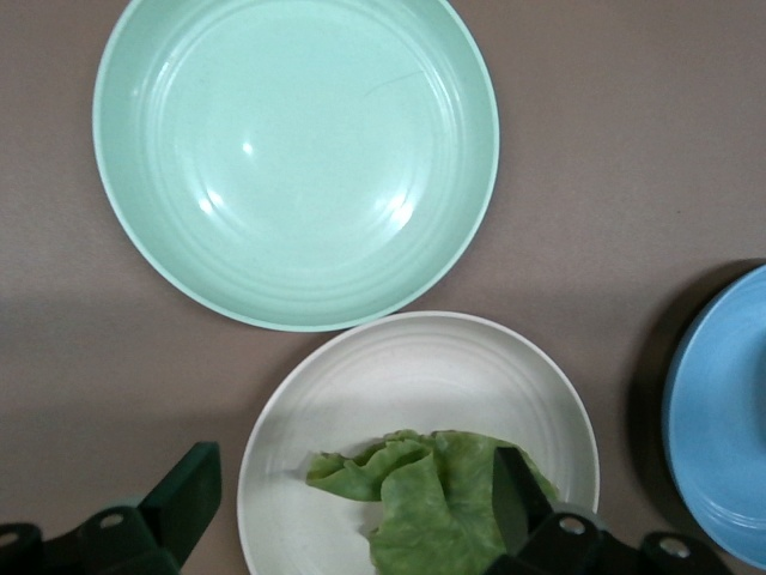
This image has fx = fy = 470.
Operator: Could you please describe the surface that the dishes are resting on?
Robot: A plain, brownish-grey flat surface.
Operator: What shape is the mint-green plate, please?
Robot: The mint-green plate is round.
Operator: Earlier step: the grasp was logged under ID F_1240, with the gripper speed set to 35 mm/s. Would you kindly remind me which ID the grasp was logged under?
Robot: The grasp was logged under ID F_1240.
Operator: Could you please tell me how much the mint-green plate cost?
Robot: Sorry, the photo can't show that.
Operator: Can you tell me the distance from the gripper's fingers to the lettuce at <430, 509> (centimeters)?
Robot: 10.9 cm
